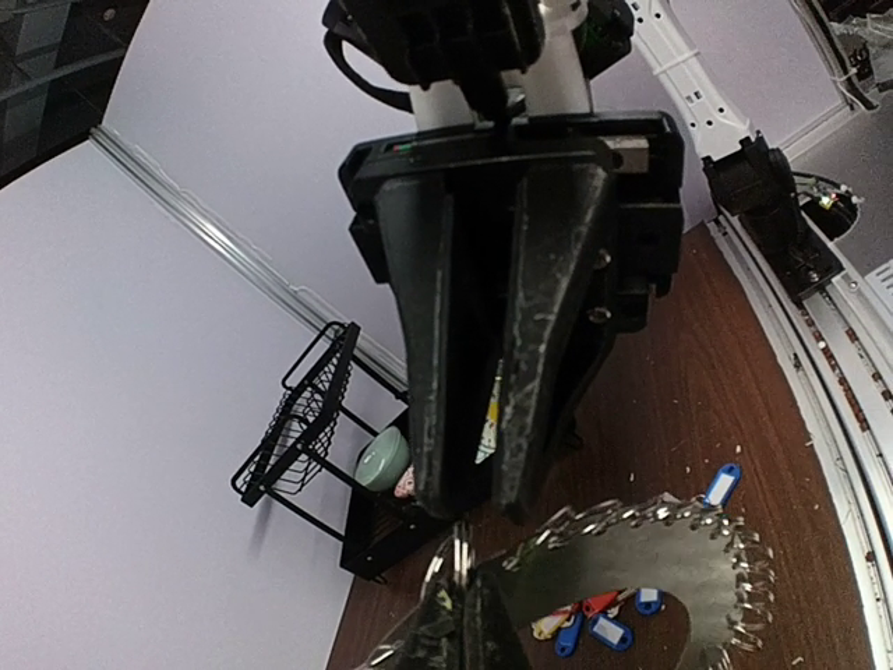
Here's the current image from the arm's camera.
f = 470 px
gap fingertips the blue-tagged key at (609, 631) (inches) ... 13.2
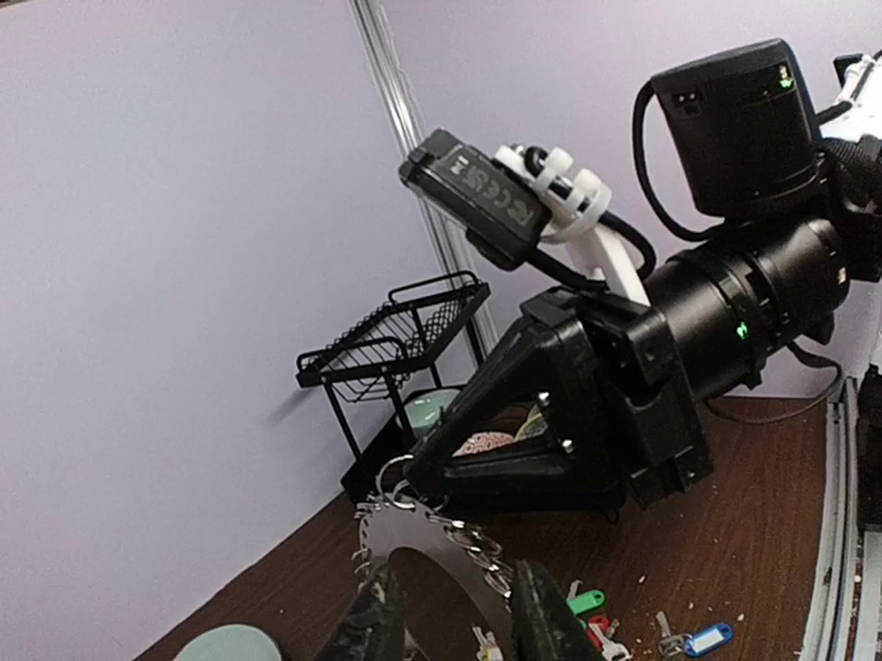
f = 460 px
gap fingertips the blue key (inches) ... 15.3
